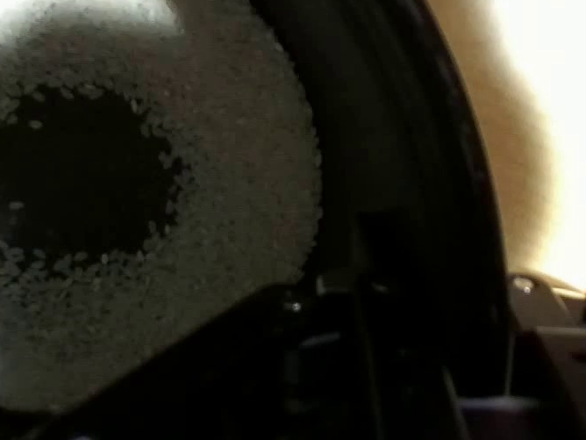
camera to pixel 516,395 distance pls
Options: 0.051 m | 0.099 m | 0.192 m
0.099 m
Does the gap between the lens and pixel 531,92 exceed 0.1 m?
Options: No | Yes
Yes
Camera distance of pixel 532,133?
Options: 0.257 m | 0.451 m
0.257 m
